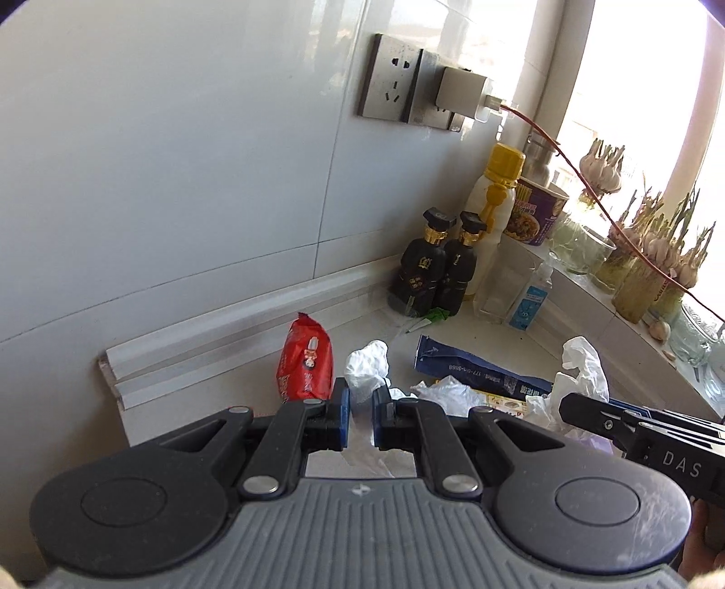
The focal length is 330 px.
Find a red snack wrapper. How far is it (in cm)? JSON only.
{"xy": [306, 363], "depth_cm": 31.0}
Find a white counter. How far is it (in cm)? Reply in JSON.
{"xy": [458, 331], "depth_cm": 47.7}
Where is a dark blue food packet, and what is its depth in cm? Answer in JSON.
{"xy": [476, 372], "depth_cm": 36.2}
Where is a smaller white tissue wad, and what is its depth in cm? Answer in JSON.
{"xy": [367, 367], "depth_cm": 13.8}
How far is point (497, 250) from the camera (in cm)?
48.5
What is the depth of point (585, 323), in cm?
44.5
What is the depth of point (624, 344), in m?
0.39
